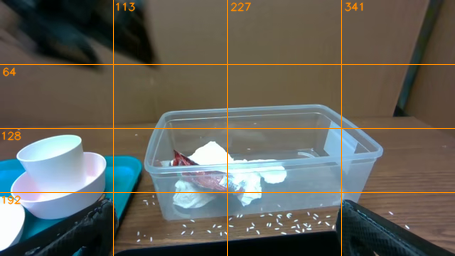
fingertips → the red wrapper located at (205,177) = 19.8 centimetres.
